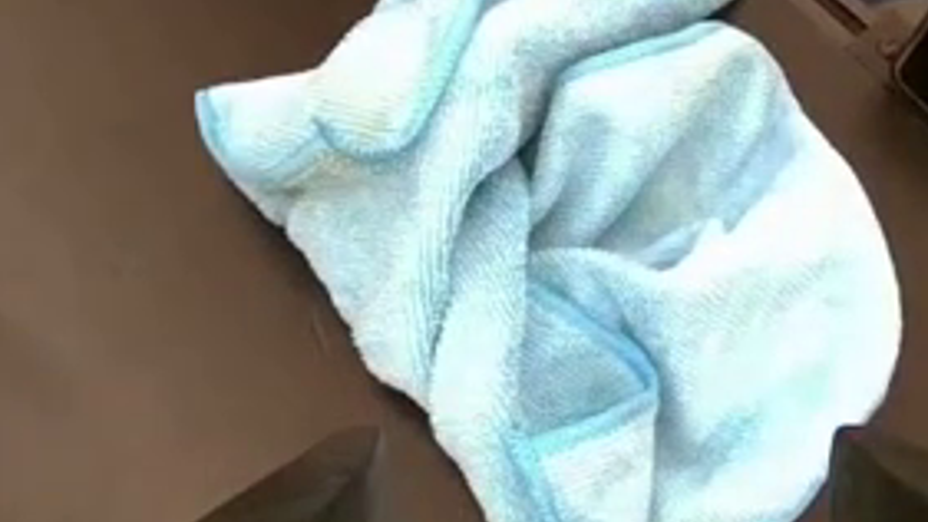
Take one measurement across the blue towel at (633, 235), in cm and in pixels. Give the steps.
Real span ≈ 13.6 cm
Opposite edges: (406, 391), (805, 119)
Span in the image = √((805 - 406)² + (391 - 119)²) = 483 px
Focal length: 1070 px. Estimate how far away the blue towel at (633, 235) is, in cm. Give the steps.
Distance = focal length · real span / span in the image = 1070 · 13.6 / 483 = 30.1 cm
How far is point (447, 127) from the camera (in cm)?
26.5
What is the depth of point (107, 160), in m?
0.32
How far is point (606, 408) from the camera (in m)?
0.27
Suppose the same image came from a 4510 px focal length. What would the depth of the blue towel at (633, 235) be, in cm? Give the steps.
Distance = focal length · real span / span in the image = 4510 · 13.6 / 483 = 127.0 cm
